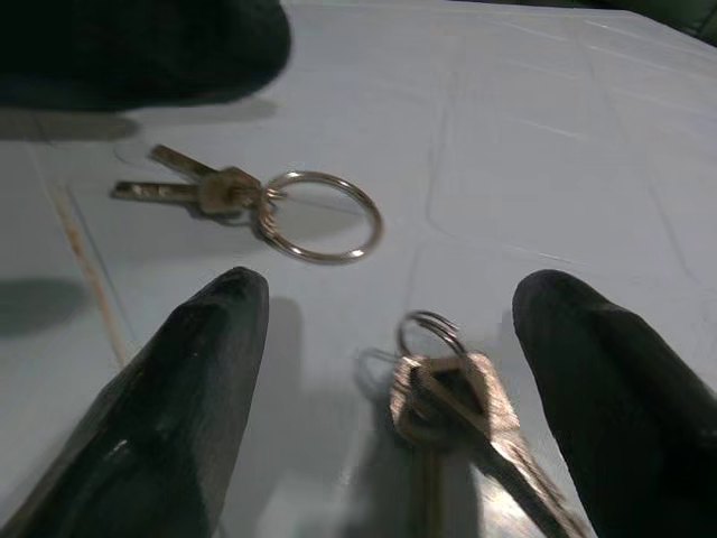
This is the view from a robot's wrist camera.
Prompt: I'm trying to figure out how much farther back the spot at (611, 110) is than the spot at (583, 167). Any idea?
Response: 7 cm

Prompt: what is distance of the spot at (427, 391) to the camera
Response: 11 cm

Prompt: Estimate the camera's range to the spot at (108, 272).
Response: 12 cm

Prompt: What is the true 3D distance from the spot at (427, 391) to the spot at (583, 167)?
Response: 16 cm

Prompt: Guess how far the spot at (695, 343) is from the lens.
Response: 15 cm

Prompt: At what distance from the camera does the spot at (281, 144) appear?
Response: 18 cm

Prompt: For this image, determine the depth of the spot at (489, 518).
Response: 10 cm

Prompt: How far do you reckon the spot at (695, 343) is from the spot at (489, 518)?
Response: 10 cm

